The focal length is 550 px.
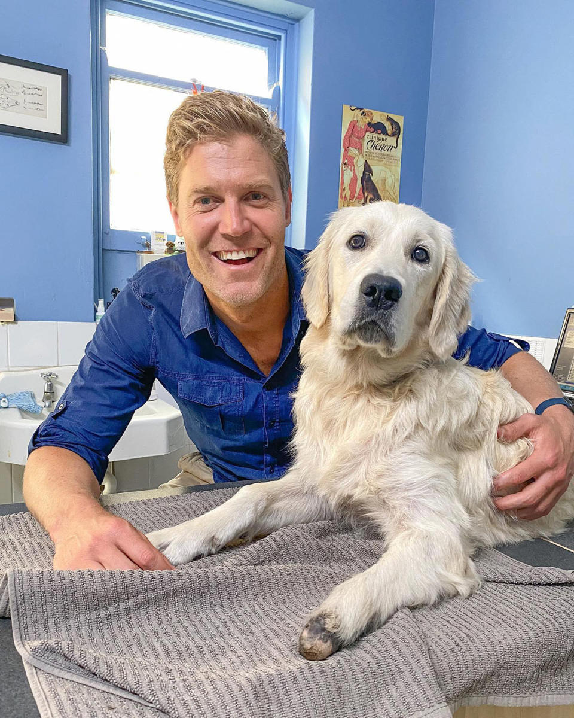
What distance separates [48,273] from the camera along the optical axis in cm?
231

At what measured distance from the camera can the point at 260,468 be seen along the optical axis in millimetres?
1342

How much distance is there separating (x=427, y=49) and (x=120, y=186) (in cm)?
185

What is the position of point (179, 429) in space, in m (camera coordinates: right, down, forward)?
(-0.40, 0.26, 2.03)

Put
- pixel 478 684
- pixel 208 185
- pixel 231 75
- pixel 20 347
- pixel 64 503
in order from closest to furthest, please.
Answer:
pixel 478 684 → pixel 64 503 → pixel 208 185 → pixel 20 347 → pixel 231 75

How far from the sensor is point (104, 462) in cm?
114

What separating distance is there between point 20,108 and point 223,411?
1.68 meters

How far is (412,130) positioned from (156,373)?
95.6 inches

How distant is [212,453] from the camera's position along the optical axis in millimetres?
1402

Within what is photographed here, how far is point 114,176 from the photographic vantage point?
2.64m

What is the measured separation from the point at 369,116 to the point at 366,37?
389 mm

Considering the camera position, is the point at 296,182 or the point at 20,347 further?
the point at 296,182

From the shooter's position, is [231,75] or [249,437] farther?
[231,75]

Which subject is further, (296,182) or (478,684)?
(296,182)

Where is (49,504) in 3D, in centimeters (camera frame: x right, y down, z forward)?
(-37, 23, 87)

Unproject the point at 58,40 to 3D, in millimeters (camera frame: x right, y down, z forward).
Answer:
(-913, -1272, 2211)

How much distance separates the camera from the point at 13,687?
509 millimetres

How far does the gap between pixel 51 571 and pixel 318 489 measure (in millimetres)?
488

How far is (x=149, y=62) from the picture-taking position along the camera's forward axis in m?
2.63

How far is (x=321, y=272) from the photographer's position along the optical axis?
1115mm

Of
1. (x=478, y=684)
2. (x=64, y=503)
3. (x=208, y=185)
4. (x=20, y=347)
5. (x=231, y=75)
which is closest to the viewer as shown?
(x=478, y=684)

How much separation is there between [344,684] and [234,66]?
2958 millimetres

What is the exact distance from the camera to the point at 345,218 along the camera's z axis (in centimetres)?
112
